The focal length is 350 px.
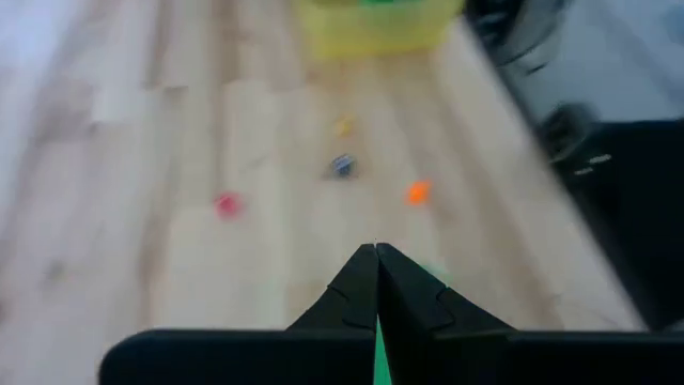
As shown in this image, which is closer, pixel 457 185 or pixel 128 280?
pixel 128 280

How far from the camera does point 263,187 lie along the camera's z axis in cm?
31.5

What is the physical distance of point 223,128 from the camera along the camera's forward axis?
349 mm

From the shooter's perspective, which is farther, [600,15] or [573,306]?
[600,15]

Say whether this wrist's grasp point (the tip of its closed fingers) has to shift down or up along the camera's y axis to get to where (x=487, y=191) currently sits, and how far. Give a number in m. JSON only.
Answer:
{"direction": "up", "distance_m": 0.023}

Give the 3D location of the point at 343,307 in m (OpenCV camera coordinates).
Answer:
(0.000, 0.021, 0.066)

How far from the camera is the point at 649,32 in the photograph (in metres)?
2.06

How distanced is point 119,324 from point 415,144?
0.969 feet

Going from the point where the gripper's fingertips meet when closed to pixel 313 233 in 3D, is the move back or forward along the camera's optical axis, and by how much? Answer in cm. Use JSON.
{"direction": "forward", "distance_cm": 18.5}

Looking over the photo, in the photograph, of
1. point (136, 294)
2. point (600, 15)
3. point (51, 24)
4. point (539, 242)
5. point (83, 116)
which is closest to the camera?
point (136, 294)

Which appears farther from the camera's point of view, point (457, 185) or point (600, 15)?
point (600, 15)

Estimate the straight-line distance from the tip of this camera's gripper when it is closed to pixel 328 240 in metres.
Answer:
0.19

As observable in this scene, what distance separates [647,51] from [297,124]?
2.52 m

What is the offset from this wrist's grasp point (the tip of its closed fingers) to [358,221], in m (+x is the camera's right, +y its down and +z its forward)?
(0.002, 0.004, 0.194)

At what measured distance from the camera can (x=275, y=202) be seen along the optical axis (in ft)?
1.01

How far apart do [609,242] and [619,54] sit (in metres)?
2.26

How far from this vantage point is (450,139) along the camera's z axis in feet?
1.18

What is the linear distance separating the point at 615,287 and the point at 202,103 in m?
0.42

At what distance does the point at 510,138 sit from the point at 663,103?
205.1 cm

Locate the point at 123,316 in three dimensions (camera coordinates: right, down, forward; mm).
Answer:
(-162, 88, 250)

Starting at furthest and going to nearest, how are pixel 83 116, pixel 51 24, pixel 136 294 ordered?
pixel 51 24
pixel 83 116
pixel 136 294

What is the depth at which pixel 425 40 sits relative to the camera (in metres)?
0.43

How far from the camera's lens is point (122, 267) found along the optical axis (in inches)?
10.57

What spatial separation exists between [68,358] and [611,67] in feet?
8.09

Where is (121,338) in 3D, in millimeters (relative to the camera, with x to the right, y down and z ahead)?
(-158, 101, 243)

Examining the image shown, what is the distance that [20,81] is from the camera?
1.192 feet

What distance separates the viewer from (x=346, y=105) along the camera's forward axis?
1.236 ft
